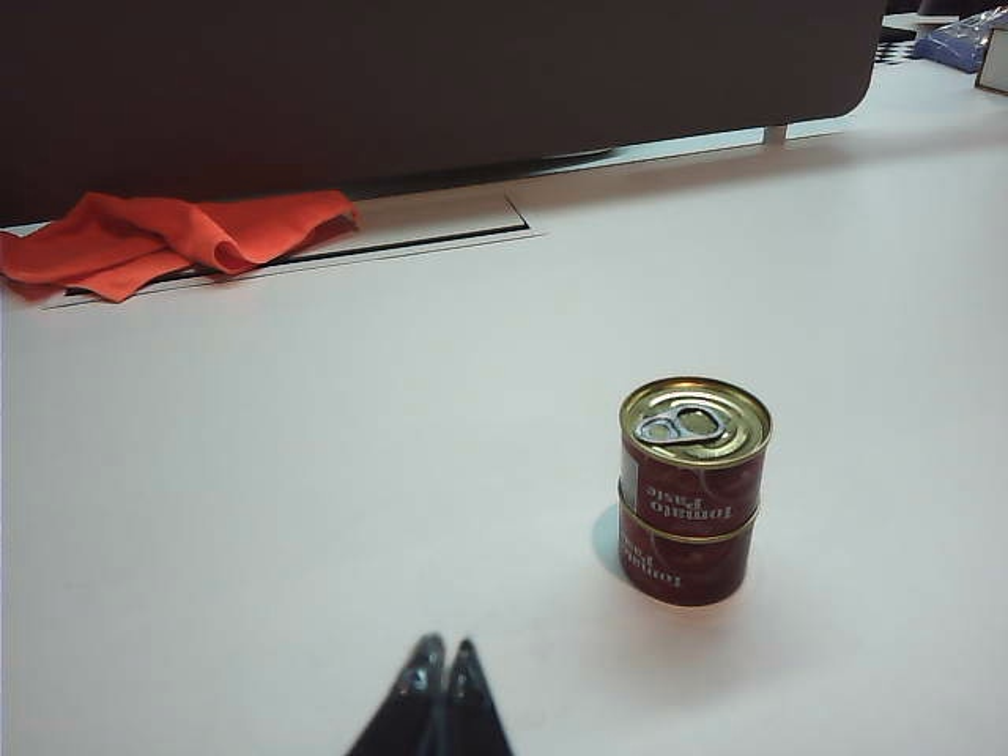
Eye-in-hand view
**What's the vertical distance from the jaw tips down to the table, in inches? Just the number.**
5.9

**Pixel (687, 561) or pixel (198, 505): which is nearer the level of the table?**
pixel (198, 505)

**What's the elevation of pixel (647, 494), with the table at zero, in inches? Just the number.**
2.2

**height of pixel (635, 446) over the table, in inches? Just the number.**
2.9

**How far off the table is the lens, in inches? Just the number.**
9.2

